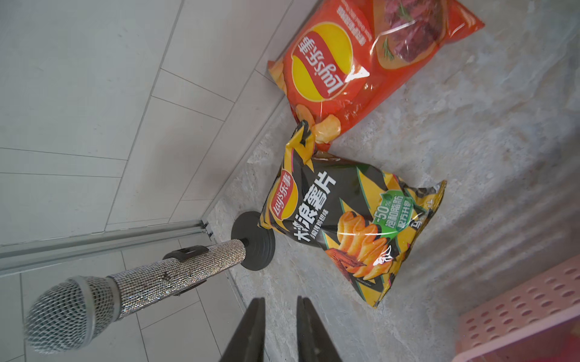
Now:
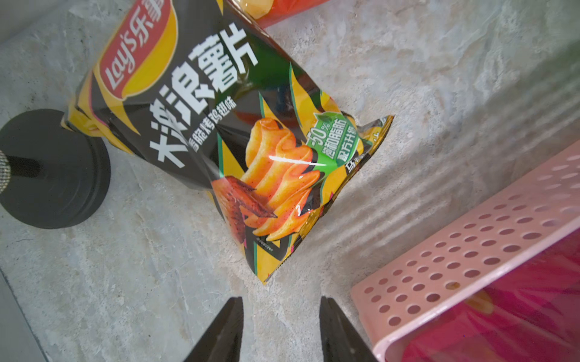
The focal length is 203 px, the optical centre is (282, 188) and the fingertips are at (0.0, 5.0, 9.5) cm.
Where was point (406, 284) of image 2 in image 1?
[501, 317]
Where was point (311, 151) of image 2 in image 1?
[376, 226]
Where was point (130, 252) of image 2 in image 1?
[290, 283]
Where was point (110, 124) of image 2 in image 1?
[277, 228]
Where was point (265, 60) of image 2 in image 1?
[339, 178]
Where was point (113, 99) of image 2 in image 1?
[278, 220]
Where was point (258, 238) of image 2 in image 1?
[357, 278]
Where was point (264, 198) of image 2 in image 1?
[354, 256]
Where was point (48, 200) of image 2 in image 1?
[253, 256]
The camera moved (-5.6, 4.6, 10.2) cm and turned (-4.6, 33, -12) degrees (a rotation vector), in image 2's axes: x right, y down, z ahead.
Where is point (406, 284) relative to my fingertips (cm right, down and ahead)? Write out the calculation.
In image 1: (501, 317)
Lens distortion: small
Corrected for the turn = (501, 317) rotated by (4.6, -33, 12) degrees = (312, 283)
Shift in x = 312 − 406 = -94 px
Pixels from centre = 312 − 282 = 30 px
Depth = (focal length × move right − pixels from centre × move ahead) ÷ shift = (203 × (-5.6) − 30 × 10.2) ÷ (-94) = (-1136.8 − 306) ÷ (-94) = -1442.8 ÷ (-94) = 15.3 cm
Right of the camera ≈ 9.3 cm
Down from the camera ≈ 6.8 cm
Offset = (right, down, depth) − fingertips = (9.3, 6.8, 15.3) − (0.0, 5.0, 9.5) = (9.3, 1.8, 5.8) cm
Would closing now pinch that exact spot? no
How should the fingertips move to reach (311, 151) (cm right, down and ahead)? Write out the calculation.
In image 1: (376, 226)
Lens distortion: small
Corrected for the turn = (376, 226) rotated by (4.6, -33, 12) degrees = (246, 212)
Shift in x = 246 − 311 = -65 px
Pixels from centre = 246 − 282 = -36 px
Depth = (focal length × move right − pixels from centre × move ahead) ÷ shift = (203 × (-5.6) − (-36) × 10.2) ÷ (-65) = (-1136.8 − (-367.2)) ÷ (-65) = -769.6 ÷ (-65) = 11.8 cm
Right of the camera = (x − centre x) × depth ÷ focal length = (311 − 282) × 11.8 ÷ 203 = 1.7 cm
Down from the camera = (y − centre y) × depth ÷ focal length = (151 − 188) × 11.8 ÷ 203 = -2.2 cm
Offset = (right, down, depth) − fingertips = (1.7, -2.2, 11.8) − (0.0, 5.0, 9.5) = (1.7, -7.2, 2.3) cm
Would closing now pinch that exact spot? no
